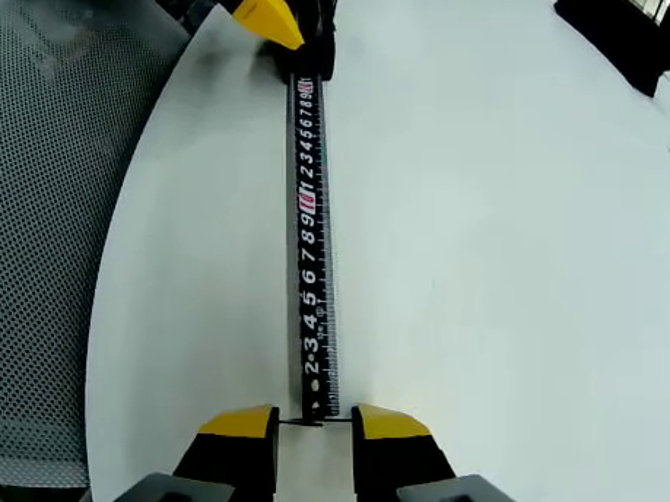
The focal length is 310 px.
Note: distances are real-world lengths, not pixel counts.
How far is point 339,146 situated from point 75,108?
0.21 m

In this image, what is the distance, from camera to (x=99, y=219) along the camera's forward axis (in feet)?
0.61

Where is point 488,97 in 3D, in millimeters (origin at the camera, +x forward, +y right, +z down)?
(198, 121, -119)

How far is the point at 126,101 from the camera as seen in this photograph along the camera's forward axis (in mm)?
208

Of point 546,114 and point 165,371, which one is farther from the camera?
point 546,114

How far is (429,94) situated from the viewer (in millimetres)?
198

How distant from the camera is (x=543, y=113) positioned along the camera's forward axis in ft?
0.64

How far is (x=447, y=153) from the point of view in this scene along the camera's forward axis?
0.575 ft

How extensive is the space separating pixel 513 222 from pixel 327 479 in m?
0.16

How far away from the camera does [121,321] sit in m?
0.14

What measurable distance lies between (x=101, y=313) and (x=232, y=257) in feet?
0.30

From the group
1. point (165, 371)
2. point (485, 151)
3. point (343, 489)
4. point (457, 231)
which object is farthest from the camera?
point (485, 151)

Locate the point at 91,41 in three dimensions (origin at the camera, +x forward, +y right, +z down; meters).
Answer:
(0.160, -0.206, -0.190)

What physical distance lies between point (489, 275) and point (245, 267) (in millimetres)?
124

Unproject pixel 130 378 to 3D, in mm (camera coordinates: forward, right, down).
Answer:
(128, -107, 68)

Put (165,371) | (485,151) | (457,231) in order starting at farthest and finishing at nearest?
(485,151), (457,231), (165,371)

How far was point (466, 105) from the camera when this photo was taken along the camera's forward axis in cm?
19.3

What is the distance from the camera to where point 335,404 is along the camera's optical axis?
4.72 inches

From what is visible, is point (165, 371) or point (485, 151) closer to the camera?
point (165, 371)

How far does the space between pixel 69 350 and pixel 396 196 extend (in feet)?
0.74

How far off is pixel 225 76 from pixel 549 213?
0.26m

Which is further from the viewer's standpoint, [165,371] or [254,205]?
[254,205]

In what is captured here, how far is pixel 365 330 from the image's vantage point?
0.14 m
